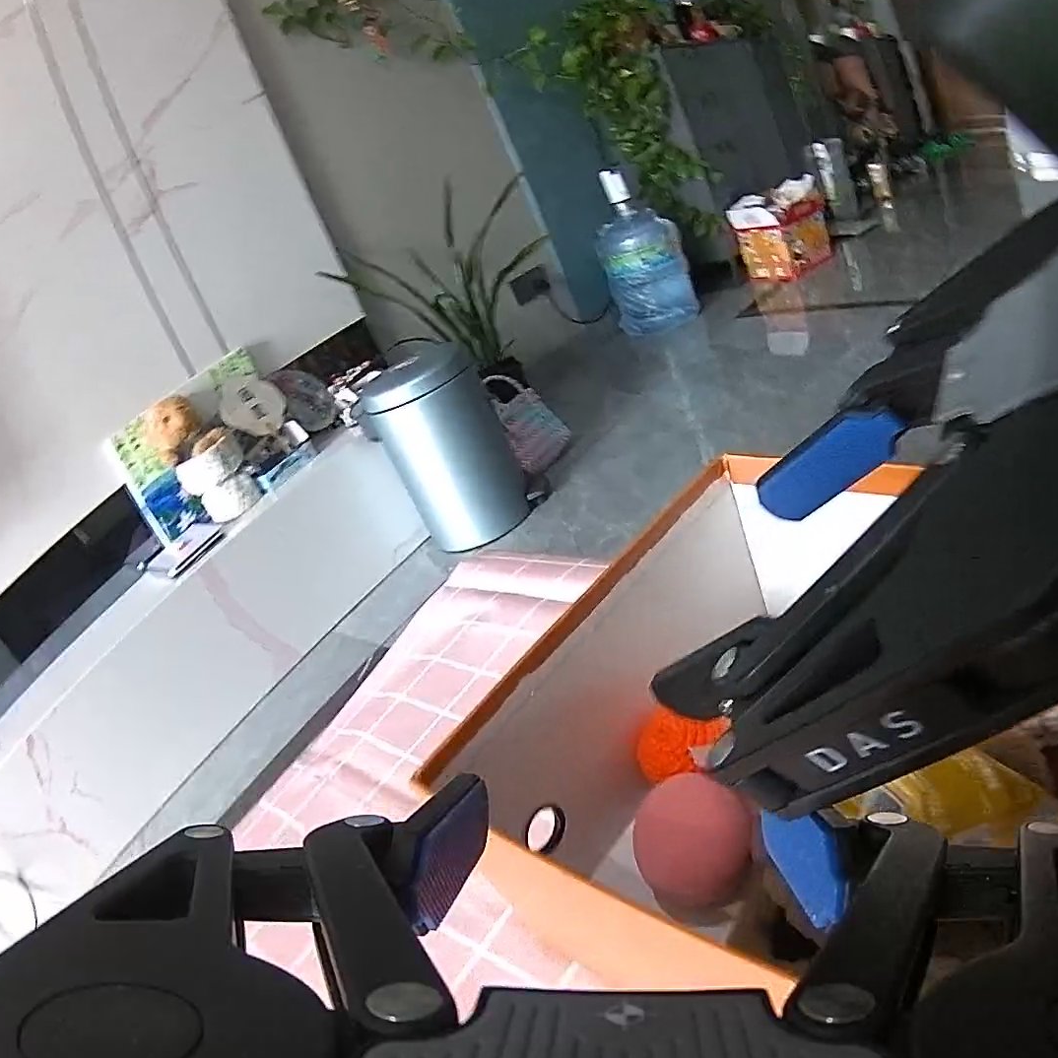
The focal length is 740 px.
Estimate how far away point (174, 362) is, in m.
1.347
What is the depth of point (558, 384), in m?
2.202
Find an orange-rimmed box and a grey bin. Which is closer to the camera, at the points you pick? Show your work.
Orange-rimmed box: at (649, 593), depth ≈ 31.6 cm
Grey bin: at (430, 416), depth ≈ 138.4 cm
Compare the depths: 31.6 < 138.4
Answer: orange-rimmed box
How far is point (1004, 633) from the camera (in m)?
0.079
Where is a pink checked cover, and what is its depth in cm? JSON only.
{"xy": [491, 607], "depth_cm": 51.0}
